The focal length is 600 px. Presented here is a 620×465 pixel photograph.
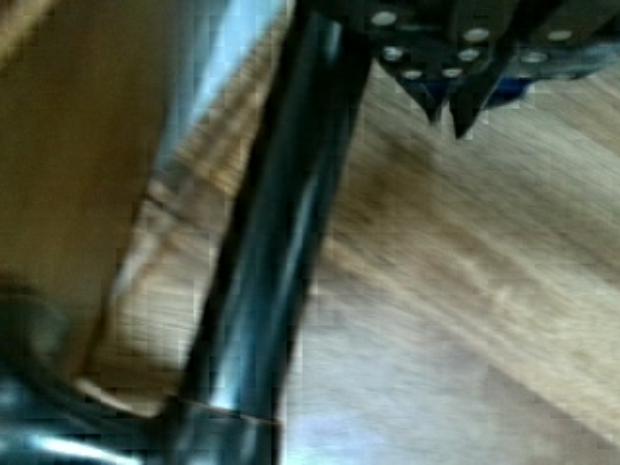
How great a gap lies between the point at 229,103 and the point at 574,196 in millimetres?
121

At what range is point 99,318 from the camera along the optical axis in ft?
0.63

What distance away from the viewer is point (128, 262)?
0.20m

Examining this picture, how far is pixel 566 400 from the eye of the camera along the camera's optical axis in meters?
0.18

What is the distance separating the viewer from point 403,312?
190 millimetres

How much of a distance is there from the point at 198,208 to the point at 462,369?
9.9cm

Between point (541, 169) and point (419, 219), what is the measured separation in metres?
0.05

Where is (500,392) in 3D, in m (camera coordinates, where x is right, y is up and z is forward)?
(0.060, -0.050, 0.186)

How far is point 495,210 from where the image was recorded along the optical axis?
7.75 inches

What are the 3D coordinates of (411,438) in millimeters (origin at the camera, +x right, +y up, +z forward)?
(31, -63, 183)

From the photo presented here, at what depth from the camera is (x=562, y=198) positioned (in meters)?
0.20

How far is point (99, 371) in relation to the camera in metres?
0.19

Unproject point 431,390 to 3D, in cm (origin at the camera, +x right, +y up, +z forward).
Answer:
(3.8, -4.9, 18.6)

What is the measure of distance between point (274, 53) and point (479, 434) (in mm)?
143

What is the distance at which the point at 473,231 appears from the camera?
7.69 inches

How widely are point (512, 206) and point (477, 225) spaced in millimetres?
14

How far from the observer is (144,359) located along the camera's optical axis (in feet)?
0.62
